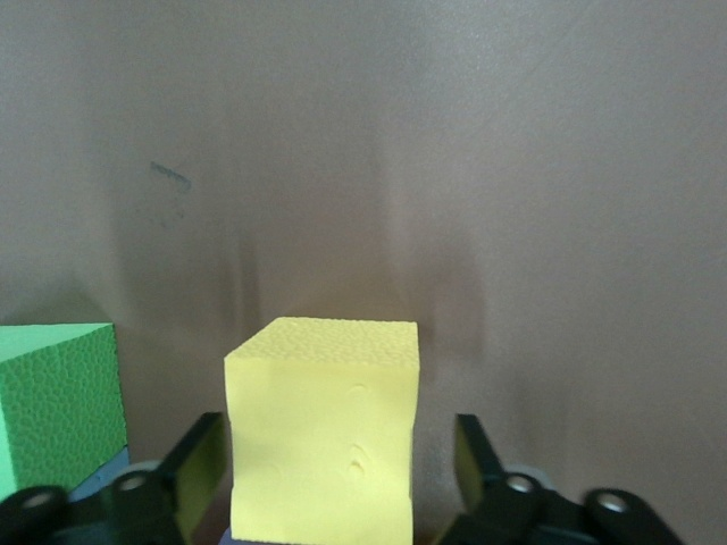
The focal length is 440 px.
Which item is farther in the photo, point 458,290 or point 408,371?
point 458,290

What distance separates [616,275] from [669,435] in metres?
0.072

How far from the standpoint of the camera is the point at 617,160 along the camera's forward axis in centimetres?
17.4

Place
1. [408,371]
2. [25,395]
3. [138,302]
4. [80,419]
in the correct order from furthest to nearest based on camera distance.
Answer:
[138,302] → [80,419] → [25,395] → [408,371]

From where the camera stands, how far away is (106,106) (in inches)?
7.39

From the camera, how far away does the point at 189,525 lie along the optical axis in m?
0.120

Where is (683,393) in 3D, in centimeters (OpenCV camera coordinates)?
(13.1, 4.8, 18.1)

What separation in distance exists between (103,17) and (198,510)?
19.5 centimetres

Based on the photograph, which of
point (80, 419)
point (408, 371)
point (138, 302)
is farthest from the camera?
point (138, 302)

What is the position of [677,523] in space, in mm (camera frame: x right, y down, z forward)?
(132, 105, 186)

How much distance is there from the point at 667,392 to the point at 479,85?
14.8cm

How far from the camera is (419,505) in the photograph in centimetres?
19.8

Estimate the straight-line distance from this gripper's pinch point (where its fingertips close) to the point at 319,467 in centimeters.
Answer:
2.9

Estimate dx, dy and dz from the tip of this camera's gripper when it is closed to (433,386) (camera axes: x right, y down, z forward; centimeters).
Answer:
(3.9, -1.5, 2.7)

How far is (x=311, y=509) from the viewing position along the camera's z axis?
137mm

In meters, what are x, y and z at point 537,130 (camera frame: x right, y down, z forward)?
(0.068, -0.059, 0.175)

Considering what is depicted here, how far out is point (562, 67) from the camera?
0.171 metres

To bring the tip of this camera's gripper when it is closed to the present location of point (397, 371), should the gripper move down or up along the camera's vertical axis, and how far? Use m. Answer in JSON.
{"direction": "up", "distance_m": 0.034}

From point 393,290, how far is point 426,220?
32 mm

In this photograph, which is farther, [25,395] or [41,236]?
[41,236]

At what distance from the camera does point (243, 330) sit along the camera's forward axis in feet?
0.640

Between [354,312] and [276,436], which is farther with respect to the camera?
[354,312]

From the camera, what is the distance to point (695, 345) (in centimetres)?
17.9

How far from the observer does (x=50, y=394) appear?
16.4 centimetres

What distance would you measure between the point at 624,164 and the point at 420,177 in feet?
0.265

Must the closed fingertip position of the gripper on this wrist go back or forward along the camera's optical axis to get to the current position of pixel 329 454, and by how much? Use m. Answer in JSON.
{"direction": "back", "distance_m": 0.030}

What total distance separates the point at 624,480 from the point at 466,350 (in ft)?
0.287
